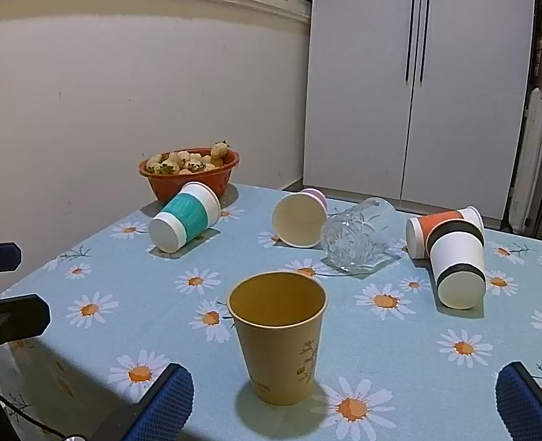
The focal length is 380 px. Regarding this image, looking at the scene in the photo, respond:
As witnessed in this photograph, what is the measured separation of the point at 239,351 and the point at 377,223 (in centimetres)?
23.0

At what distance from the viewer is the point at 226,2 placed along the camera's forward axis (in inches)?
44.61

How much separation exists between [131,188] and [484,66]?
1442mm

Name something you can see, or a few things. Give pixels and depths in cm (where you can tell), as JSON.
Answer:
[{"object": "pink-rimmed cup", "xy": [299, 217], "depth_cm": 50.6}, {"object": "teal-banded cup", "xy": [183, 223], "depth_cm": 50.1}, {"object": "orange cup", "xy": [429, 221], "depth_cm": 45.5}, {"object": "brown paper cup", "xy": [278, 334], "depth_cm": 23.2}, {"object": "cut glass", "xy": [357, 234]}, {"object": "black-banded white cup", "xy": [458, 265], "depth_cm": 35.5}]

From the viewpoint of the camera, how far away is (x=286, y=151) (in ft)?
5.911

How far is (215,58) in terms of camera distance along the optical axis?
117.9cm

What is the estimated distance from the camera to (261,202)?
678 millimetres

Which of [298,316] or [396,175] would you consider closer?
[298,316]

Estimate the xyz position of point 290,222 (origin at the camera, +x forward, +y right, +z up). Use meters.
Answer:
(0.510, 0.026, -0.003)

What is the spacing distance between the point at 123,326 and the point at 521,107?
65.65 inches

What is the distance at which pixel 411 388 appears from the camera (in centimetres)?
27.5

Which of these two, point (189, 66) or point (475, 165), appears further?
point (475, 165)

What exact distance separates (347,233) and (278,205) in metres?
0.109

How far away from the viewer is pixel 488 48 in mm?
1309

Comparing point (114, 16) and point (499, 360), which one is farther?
point (114, 16)

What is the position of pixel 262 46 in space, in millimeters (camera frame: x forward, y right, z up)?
(1406, -59, 695)

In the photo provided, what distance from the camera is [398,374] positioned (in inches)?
11.48

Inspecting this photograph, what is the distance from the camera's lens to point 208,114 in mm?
1226
